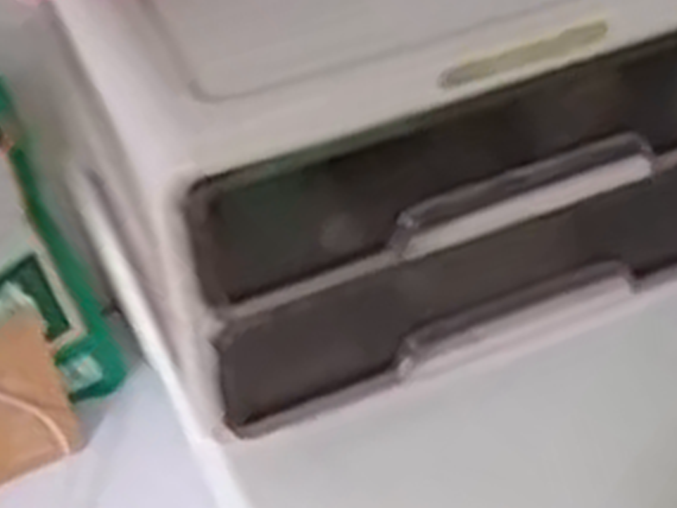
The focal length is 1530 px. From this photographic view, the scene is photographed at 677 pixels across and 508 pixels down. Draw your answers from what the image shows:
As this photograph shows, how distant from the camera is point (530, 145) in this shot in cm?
68.8

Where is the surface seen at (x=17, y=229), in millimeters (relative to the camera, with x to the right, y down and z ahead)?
(-183, -14, 890)

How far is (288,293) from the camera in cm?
67.0

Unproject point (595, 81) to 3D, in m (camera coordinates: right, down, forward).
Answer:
(0.113, -0.076, 0.672)

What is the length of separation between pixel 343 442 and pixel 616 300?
15.6 cm

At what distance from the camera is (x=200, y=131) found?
62.1 cm

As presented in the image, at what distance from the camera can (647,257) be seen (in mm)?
768

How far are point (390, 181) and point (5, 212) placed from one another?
294mm

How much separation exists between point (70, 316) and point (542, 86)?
1.282ft

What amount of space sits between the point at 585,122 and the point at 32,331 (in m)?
0.38

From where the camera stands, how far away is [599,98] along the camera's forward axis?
2.235 ft

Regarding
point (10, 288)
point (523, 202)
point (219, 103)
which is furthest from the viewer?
point (10, 288)

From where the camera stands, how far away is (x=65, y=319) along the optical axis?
0.94 metres

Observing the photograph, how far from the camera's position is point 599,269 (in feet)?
2.51

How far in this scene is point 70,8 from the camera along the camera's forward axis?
0.68m

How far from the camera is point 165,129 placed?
2.040 ft

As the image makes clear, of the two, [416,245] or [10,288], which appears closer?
[416,245]

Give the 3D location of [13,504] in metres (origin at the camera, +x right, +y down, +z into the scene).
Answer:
(-0.199, 0.154, 0.954)

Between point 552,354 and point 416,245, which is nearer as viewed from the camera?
point 416,245

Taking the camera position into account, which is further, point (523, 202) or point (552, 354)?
point (552, 354)

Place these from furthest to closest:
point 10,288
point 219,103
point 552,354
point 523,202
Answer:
point 10,288
point 552,354
point 523,202
point 219,103

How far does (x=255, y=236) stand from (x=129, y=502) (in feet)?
1.07

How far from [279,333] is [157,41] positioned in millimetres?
155
